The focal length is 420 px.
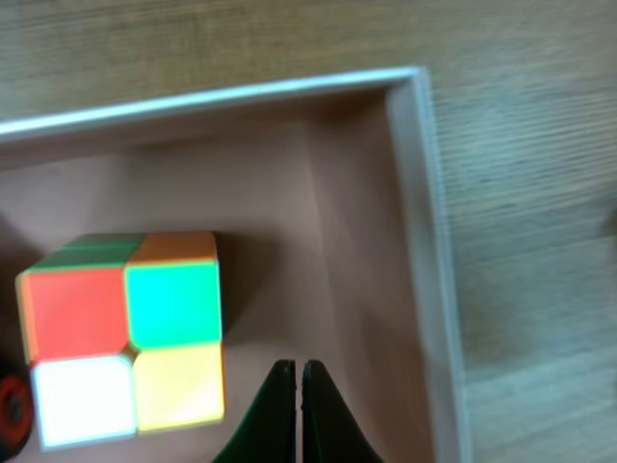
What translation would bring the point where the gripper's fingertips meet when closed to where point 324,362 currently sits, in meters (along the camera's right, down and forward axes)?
(0.009, 0.025, 0.093)

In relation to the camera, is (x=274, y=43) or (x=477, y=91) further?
(x=477, y=91)

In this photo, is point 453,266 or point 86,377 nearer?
point 86,377

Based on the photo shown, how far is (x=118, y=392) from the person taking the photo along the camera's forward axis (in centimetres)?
11.5

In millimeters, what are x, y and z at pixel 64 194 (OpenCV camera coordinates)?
(-89, -13, 151)

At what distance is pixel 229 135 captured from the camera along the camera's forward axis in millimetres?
162

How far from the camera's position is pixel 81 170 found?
0.151 m

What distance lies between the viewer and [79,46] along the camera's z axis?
14.7cm

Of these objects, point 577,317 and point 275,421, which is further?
point 577,317

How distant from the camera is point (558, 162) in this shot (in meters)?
0.204

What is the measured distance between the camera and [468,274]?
0.660ft

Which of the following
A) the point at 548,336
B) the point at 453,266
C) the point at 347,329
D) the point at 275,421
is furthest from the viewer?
the point at 548,336

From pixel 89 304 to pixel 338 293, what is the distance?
0.097m

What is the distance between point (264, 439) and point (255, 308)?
11.7cm

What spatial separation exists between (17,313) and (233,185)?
0.306ft

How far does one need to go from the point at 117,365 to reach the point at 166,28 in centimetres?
11.8

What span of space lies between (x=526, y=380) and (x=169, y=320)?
19.4 centimetres

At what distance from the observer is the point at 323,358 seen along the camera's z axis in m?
0.187

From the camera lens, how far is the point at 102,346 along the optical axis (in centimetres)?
11.2

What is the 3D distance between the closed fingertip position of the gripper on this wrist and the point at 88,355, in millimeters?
60

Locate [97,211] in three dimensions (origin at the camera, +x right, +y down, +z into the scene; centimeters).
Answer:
(-7.9, -0.7, 15.5)

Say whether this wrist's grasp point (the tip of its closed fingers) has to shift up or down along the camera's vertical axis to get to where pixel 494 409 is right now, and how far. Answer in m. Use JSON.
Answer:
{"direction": "down", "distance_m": 0.059}

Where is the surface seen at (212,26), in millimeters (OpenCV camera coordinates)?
(-36, -77, 156)

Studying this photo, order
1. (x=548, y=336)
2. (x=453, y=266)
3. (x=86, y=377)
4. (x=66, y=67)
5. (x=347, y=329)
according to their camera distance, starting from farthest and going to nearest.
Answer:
(x=548, y=336)
(x=453, y=266)
(x=347, y=329)
(x=66, y=67)
(x=86, y=377)

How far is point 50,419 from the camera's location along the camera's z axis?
11.1 cm

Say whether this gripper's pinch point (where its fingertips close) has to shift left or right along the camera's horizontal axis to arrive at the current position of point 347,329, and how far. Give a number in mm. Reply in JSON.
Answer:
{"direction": "right", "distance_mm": 19}

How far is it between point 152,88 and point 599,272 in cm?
23.5
